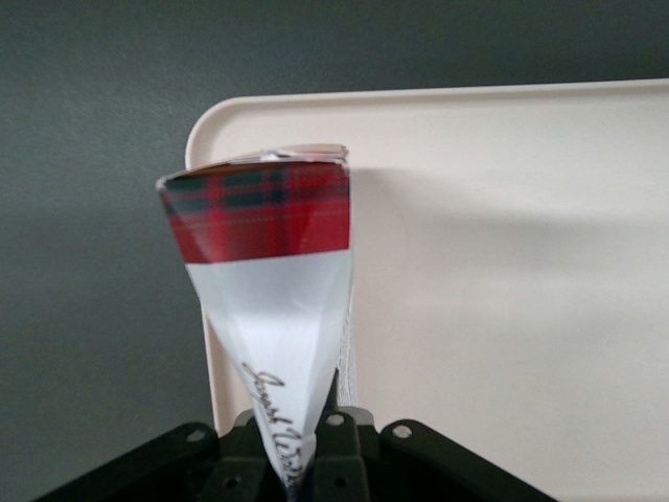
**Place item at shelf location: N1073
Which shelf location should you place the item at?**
N1073

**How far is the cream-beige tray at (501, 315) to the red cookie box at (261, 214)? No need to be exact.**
approximately 20 cm

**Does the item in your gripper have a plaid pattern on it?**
Yes, it does.

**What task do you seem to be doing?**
Moving a plaid-topped package at a tray

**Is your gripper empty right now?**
No, it's holding something.

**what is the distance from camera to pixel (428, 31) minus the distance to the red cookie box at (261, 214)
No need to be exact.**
approximately 12 cm

